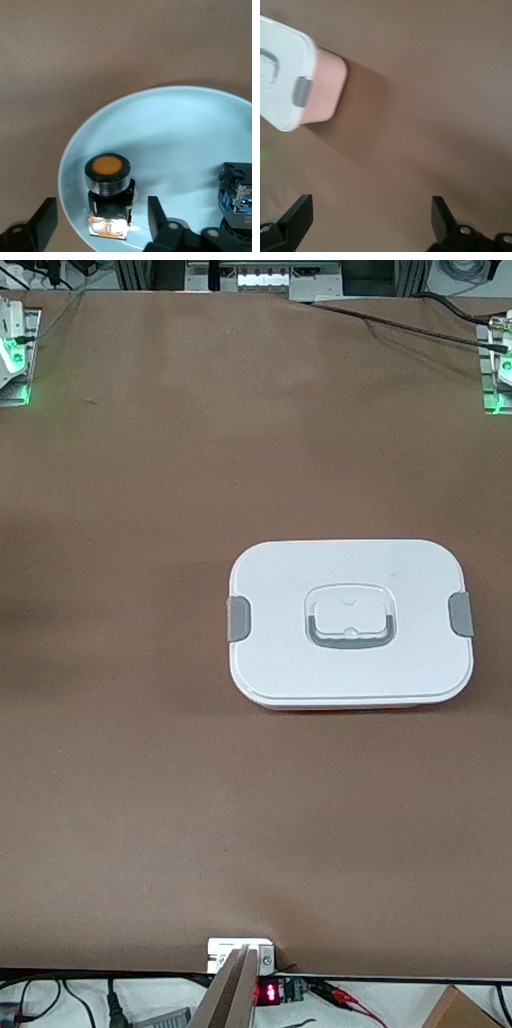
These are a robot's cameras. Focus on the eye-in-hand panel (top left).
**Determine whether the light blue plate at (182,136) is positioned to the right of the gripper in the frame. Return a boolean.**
true

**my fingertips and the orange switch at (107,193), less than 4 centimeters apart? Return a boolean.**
true

